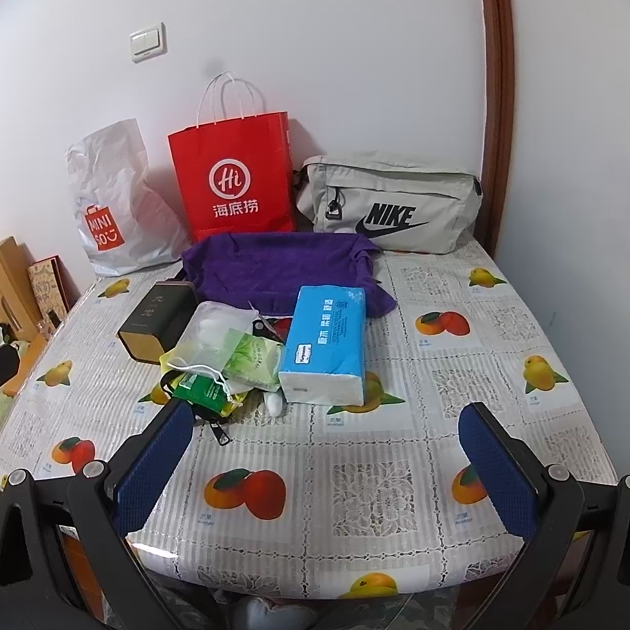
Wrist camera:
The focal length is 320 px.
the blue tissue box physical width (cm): 9
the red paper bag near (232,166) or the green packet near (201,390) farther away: red paper bag
